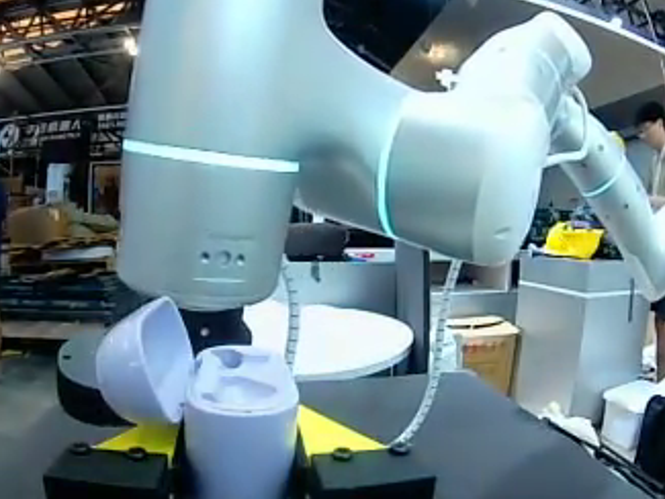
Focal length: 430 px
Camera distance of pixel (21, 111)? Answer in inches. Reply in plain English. Somewhere near 199.9 inches.
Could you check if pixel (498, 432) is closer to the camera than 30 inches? yes
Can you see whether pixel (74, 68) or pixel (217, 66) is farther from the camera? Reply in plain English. My answer is pixel (74, 68).
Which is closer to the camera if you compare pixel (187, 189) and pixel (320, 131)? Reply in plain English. It looks like pixel (187, 189) is nearer.
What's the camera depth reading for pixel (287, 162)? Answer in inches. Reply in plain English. Its depth is about 8.4 inches.
